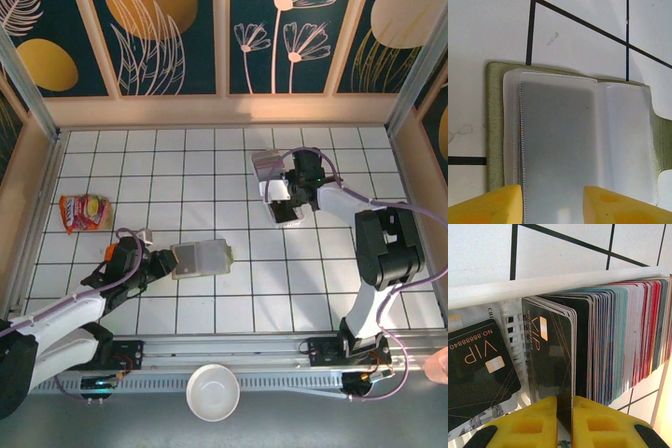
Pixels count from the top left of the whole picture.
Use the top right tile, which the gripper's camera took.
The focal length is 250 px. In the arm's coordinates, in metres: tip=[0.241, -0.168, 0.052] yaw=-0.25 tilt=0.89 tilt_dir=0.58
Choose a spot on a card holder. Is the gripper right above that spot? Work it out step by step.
Card holder: at (568, 137)
Going straight down, the gripper lands at: (497, 184)
Gap right in the image ≈ 0.038 m
Gap up in the image ≈ 0.024 m
Image right, in the arm's axes = (cos(yaw), sin(yaw)) = (cos(-0.25), sin(-0.25)) = (0.969, -0.247)
Image up, in the arm's axes = (-sin(yaw), cos(yaw)) = (0.247, 0.969)
Move = gap right · image right + gap up · image up = 0.038 · (0.969, -0.247) + 0.024 · (0.247, 0.969) = (0.043, 0.014) m
Goal = tip + move = (0.241, -0.168) + (0.043, 0.014) = (0.284, -0.154) m
Distance to move = √(0.043² + 0.014²) = 0.045 m
Lined up (within 0.02 m)? 0.045 ≥ 0.02, so no
